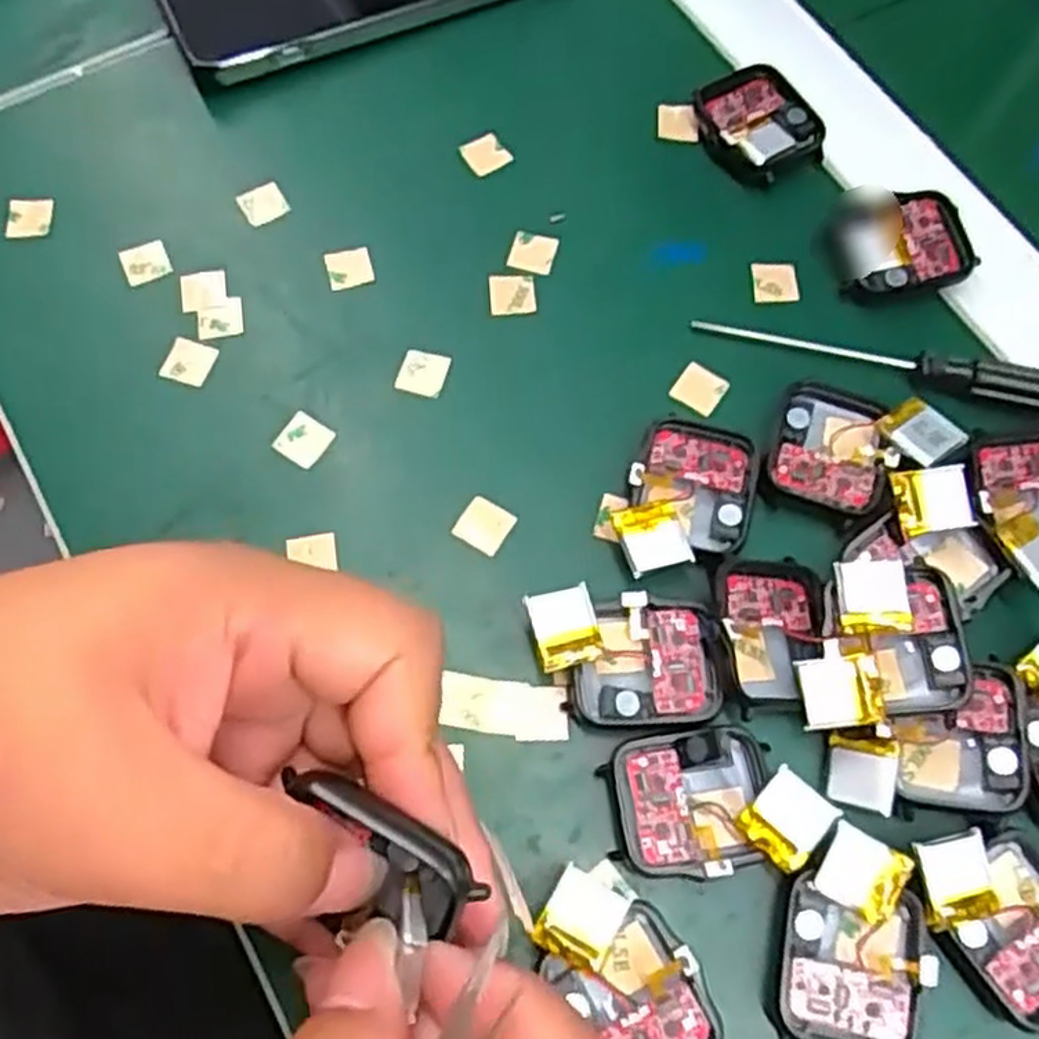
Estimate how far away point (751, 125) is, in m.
0.35
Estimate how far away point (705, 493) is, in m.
0.30
